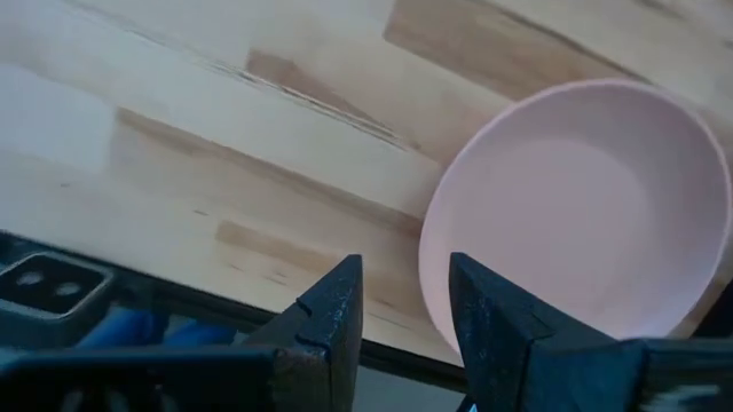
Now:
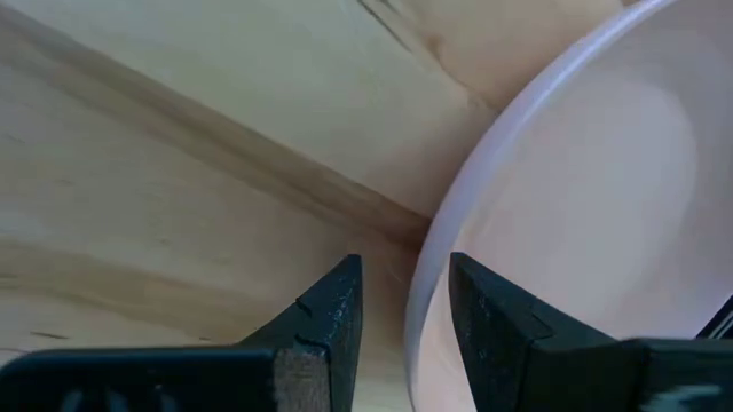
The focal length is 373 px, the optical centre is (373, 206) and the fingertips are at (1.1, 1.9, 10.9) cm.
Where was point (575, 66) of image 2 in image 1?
[488, 128]
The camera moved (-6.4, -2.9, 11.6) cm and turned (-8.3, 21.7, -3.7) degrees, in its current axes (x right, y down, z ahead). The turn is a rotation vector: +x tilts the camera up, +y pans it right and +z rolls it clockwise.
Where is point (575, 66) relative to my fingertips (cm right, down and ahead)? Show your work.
In image 1: (488, 128)
Lens distortion: small
Without the rotation = (488, 128) rotated by (8.3, -21.7, 3.7) degrees = (351, 77)
Shift in x = 351 − 575 = -224 px
Pixels from centre = 351 − 373 = -22 px
Depth = (focal length × move right − pixels from centre × move ahead) / shift = (373 × (-6.4) − (-22) × 11.6) / (-224) = (-2387.2 − (-255.2)) / (-224) = -2132 / (-224) = 9.5 cm
Right of the camera = (x − centre x) × depth / focal length = (575 − 373) × 9.5 / 373 = 5.1 cm
Down from the camera = (y − centre y) × depth / focal length = (66 − 206) × 9.5 / 373 = -3.6 cm
Offset = (right, down, depth) − fingertips = (5.1, -3.6, 9.5) − (1.1, 1.9, 10.9) = (4.0, -5.5, -1.4) cm
Is that point where the fingertips would close? no
